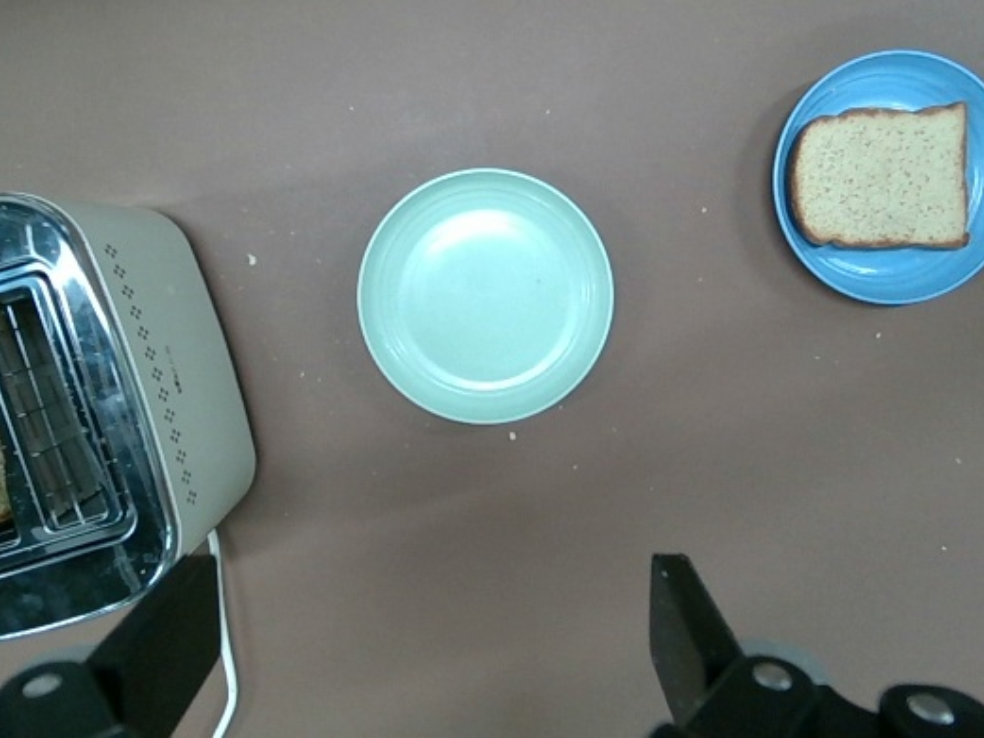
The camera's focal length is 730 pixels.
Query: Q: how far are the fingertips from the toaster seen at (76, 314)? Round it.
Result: 13 inches
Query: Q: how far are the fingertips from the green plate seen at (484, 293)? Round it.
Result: 17 inches
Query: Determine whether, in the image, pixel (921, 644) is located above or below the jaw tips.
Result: below
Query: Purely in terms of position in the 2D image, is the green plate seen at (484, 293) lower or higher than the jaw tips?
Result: higher
